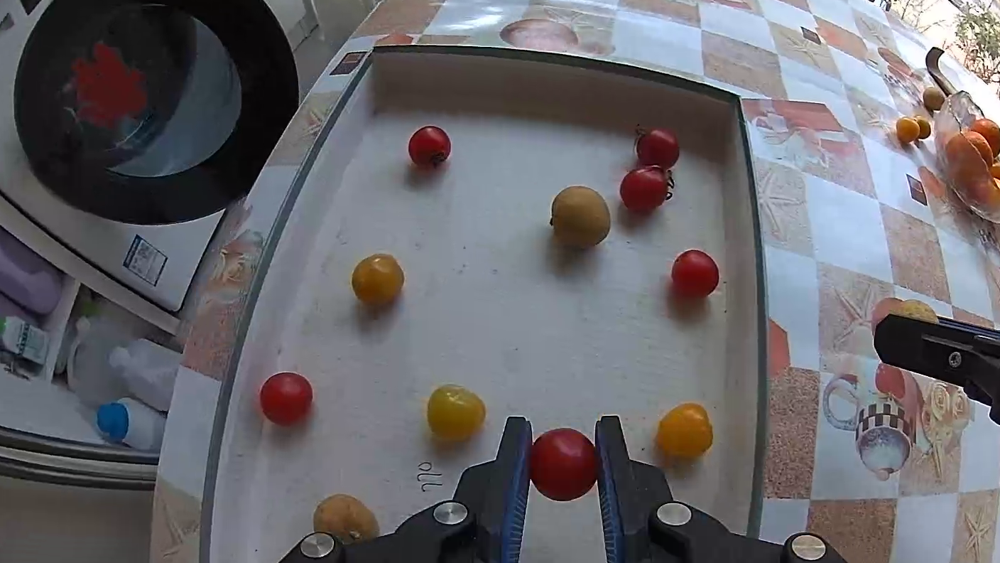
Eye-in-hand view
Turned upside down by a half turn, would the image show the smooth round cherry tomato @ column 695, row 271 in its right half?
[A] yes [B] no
B
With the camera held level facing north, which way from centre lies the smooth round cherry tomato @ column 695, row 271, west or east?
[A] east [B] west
A
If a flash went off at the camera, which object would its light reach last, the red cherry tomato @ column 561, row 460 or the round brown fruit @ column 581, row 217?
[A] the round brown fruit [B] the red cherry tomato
A
